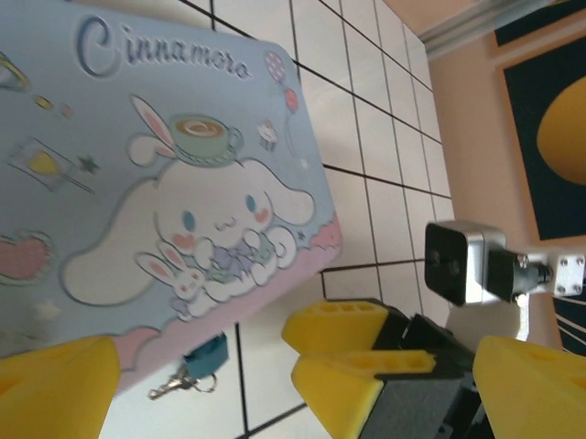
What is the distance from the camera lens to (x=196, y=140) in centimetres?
15.1

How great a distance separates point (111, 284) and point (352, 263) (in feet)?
0.898

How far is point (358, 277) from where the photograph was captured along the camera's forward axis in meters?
0.364

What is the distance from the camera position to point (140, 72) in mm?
138

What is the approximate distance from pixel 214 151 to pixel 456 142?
2.079 feet

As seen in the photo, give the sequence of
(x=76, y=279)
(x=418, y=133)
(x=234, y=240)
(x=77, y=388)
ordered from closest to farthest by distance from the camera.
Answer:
1. (x=77, y=388)
2. (x=76, y=279)
3. (x=234, y=240)
4. (x=418, y=133)

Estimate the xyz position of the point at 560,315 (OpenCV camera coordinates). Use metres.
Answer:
(0.427, 0.148, 0.567)

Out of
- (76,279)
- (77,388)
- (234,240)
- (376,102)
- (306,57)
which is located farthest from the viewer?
(376,102)

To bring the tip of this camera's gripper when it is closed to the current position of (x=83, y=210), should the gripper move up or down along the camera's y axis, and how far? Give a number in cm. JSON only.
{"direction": "up", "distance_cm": 3.8}

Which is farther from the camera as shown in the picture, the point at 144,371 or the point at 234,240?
the point at 234,240

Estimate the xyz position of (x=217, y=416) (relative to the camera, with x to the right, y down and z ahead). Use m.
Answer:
(-0.045, 0.119, 0.219)

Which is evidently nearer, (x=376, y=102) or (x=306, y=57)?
(x=306, y=57)

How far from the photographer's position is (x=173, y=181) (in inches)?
5.47

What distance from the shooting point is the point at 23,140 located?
0.107m

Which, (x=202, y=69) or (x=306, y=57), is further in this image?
(x=306, y=57)

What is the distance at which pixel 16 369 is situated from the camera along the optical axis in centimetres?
7.2

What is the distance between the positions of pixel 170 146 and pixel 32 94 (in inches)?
1.82

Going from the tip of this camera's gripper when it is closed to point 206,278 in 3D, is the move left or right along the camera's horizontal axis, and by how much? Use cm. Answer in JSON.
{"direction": "left", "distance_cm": 3.5}

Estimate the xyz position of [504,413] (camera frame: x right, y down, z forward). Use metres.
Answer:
(0.049, 0.044, 0.082)

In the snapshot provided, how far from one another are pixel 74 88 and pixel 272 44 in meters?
0.118

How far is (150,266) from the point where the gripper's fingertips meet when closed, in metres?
0.063

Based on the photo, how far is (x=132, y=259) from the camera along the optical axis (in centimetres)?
12.2

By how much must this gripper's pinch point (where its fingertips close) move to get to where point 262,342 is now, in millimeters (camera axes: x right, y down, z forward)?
(-22, 52, 162)

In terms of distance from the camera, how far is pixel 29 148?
4.24 inches

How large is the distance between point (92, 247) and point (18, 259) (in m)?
0.019

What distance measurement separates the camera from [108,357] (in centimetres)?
9.0

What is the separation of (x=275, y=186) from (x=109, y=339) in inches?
4.29
